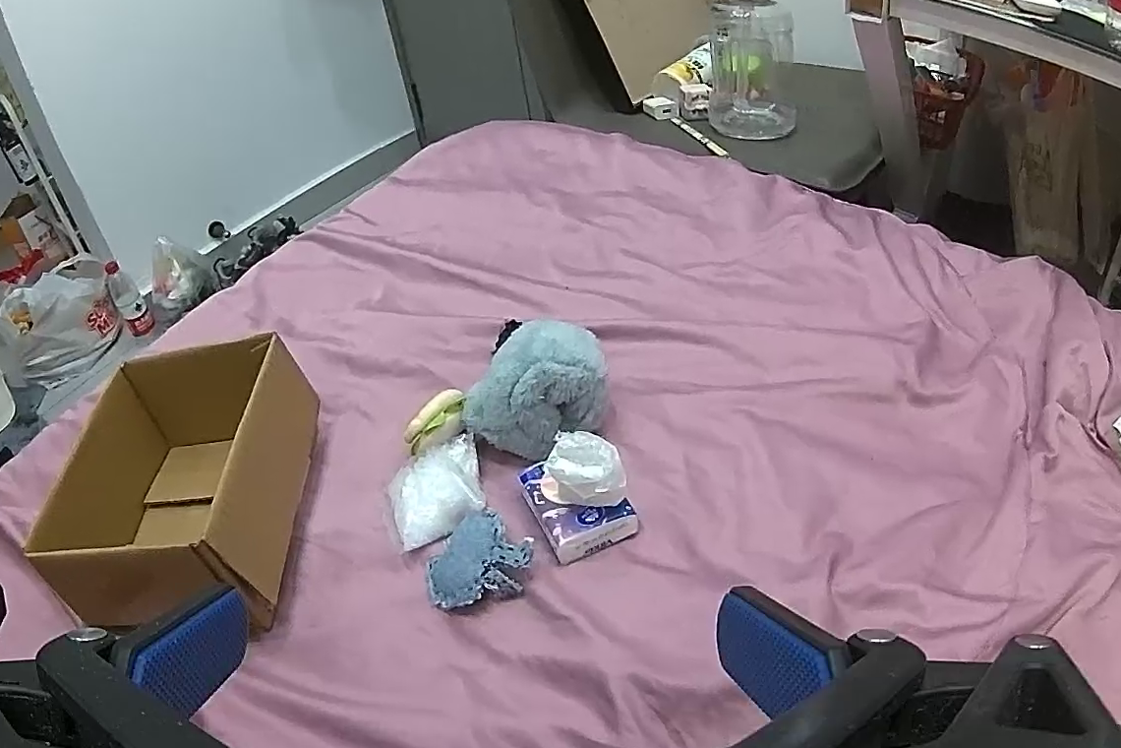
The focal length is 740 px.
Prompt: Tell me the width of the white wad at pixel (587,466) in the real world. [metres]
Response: 0.045 m

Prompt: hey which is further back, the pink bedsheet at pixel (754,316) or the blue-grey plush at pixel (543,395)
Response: the pink bedsheet

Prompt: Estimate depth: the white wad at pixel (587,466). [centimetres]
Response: 39.7 cm

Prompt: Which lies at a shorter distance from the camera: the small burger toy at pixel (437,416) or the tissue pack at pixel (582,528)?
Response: the tissue pack

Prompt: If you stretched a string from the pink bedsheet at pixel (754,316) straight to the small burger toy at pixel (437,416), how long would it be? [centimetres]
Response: 26.7 cm

